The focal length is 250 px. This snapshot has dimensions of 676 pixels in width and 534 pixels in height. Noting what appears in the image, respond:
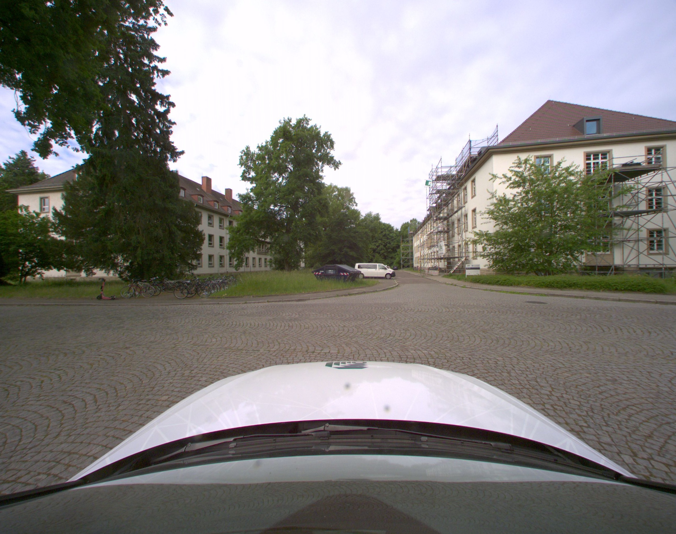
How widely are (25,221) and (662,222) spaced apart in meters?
52.1

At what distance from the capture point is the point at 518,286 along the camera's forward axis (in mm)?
16104

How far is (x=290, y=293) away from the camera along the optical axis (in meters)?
15.0

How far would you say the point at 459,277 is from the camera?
24489 mm

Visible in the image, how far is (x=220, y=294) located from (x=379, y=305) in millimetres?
9468

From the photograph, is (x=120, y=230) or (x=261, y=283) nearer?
(x=261, y=283)

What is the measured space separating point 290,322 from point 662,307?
40.4 feet

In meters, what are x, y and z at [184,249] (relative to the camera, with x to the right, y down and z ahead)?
(-15.23, -1.47, 24.31)

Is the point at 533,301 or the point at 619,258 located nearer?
the point at 533,301

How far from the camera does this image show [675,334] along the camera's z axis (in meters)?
5.30

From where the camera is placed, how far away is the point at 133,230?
63.1 feet

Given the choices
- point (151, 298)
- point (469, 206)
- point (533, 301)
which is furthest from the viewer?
point (469, 206)

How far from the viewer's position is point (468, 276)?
85.7 feet

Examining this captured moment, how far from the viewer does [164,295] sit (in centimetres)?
1599

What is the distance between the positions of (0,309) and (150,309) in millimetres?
8295

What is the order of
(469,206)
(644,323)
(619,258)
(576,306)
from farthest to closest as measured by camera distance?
(469,206) → (619,258) → (576,306) → (644,323)

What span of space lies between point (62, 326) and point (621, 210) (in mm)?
31815

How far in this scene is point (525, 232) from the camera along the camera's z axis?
57.3 feet

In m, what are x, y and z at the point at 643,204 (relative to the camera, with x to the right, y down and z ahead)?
(25.51, -5.08, 21.47)

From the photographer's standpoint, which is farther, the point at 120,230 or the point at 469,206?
the point at 469,206

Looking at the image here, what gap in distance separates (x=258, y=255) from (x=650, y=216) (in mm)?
60729

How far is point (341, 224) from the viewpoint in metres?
48.5

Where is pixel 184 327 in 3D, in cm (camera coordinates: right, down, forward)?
(-431, 166, 690)
